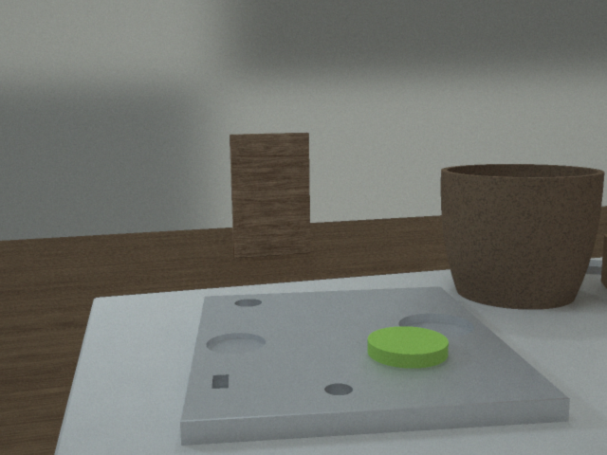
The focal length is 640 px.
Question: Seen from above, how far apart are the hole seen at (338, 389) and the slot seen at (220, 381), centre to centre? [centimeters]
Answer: 6.3 cm

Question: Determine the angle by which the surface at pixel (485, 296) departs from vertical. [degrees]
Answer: 18°

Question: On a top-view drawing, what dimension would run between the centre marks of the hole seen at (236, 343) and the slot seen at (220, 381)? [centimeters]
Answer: 5.7 cm

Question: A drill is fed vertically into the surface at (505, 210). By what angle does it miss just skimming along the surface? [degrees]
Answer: 2°

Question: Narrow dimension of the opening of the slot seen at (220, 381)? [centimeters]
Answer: 0.9 cm

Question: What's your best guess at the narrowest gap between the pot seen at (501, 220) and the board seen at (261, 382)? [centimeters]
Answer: 1.8 cm

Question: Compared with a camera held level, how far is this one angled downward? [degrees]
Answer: 10°

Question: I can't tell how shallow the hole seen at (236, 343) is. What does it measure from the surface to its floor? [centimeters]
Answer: 0.3 cm

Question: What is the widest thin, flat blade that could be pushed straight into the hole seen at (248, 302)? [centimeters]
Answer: 2.0 cm

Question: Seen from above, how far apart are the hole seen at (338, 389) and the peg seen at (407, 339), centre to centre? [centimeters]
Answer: 6.5 cm

